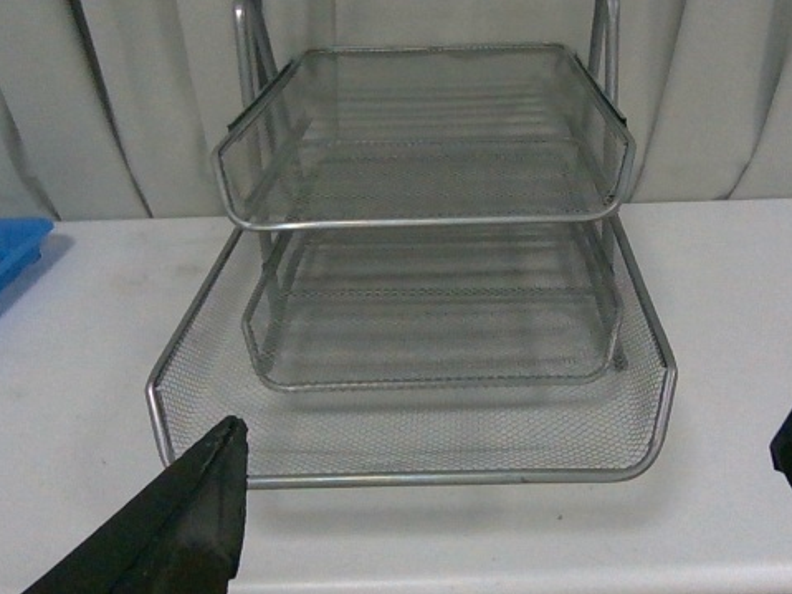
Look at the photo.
The photo places the rack near (422,220) at a depth of 390 millimeters.
Laterally, the rack near (422,220) lies away from the gripper tips by 18 millimeters left.
